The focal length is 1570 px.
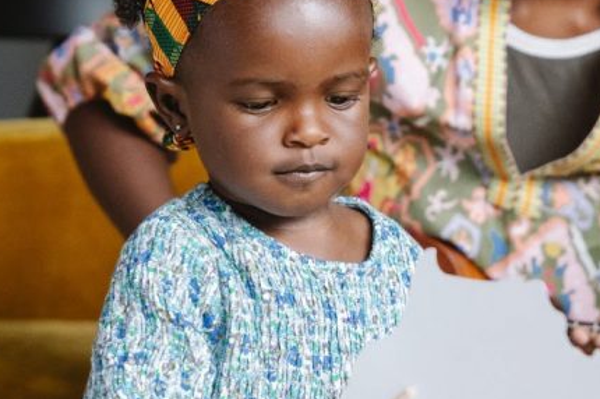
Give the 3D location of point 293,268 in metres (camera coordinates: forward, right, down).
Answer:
(1.12, 0.00, 0.05)

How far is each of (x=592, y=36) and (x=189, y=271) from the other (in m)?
0.69

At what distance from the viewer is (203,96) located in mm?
1087

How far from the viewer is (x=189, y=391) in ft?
3.56

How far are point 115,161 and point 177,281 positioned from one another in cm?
54

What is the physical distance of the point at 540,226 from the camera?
5.27 ft

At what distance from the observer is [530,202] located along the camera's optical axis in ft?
5.28

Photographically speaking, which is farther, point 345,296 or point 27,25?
point 27,25

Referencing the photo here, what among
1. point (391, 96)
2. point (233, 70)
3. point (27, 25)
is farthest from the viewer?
point (27, 25)

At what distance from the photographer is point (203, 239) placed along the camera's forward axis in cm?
112

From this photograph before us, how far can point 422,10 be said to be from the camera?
1.63 meters

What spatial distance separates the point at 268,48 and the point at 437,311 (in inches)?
8.2

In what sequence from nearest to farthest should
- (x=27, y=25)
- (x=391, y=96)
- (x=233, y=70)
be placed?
(x=233, y=70) < (x=391, y=96) < (x=27, y=25)

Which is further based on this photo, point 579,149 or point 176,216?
point 579,149

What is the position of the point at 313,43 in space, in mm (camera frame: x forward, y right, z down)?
(1048, 9, -104)

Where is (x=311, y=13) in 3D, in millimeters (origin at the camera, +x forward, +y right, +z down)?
(1049, 8, -125)

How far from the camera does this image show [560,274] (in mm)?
1600

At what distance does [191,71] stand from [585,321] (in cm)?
60

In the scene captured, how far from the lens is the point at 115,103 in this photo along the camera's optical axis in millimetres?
1609

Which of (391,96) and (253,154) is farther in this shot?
(391,96)

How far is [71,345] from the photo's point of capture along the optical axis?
84.2 inches

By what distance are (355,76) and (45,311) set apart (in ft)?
4.92

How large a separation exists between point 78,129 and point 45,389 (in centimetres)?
49
